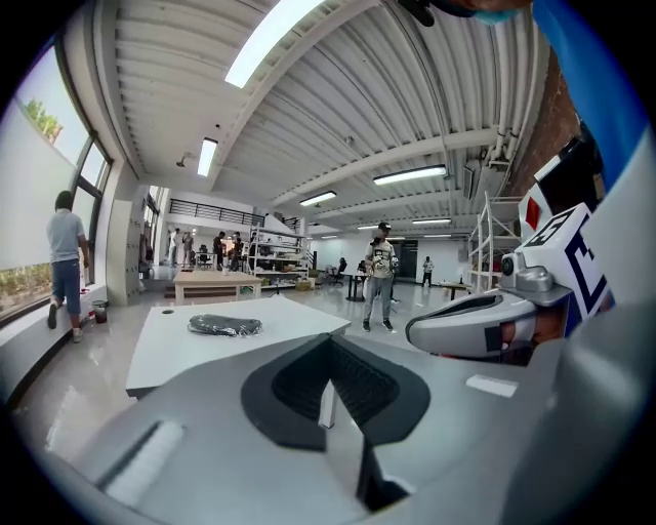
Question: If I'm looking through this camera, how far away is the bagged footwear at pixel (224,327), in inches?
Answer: 18.6 in

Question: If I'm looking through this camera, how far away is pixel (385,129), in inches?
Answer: 67.5 in

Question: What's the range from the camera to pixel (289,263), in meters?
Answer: 5.056 m

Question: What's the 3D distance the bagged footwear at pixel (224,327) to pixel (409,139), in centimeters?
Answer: 294.7 cm

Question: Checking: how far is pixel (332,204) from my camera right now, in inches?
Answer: 190.0 in

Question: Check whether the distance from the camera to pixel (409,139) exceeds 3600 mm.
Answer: No

